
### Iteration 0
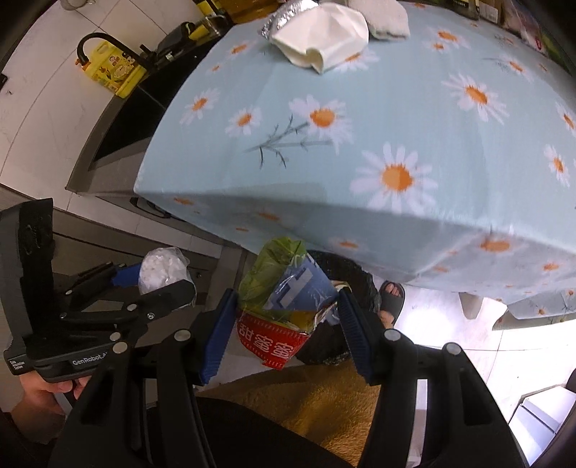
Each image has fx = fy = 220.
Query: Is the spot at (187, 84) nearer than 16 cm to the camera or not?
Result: no
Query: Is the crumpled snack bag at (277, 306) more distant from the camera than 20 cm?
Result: no

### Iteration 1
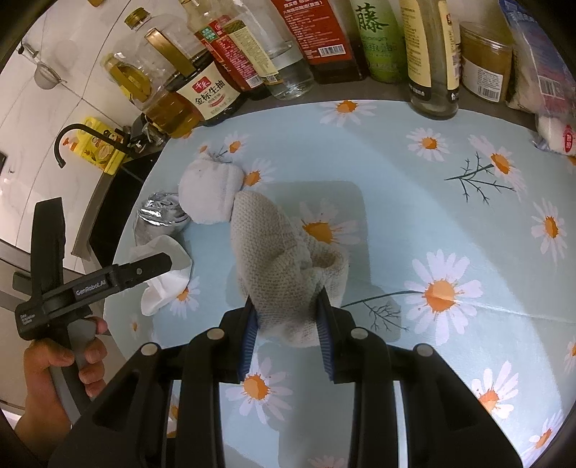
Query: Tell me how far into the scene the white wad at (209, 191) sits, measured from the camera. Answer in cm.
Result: 20.4
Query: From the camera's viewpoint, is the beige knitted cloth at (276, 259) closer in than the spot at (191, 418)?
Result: no
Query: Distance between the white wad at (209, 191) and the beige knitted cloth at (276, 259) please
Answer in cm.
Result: 13.1
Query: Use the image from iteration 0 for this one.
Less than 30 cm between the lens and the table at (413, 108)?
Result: yes
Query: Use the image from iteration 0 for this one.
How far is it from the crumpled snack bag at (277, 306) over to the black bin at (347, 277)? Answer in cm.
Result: 41.5
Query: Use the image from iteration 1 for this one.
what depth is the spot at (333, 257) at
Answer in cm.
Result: 13.6
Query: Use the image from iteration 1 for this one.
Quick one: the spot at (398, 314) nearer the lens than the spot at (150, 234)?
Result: yes
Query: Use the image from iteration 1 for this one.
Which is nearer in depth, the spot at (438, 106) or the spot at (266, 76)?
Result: spot at (438, 106)
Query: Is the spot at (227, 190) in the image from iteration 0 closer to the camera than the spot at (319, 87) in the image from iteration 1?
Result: yes
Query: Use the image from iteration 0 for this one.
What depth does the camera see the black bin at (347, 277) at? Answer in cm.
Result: 49.3
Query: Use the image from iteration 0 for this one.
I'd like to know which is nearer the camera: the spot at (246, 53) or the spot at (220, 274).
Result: spot at (246, 53)
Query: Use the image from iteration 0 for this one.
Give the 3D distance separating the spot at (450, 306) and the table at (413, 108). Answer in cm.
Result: 97.3
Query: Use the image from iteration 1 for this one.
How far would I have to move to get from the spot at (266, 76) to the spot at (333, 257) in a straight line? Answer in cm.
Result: 23.5
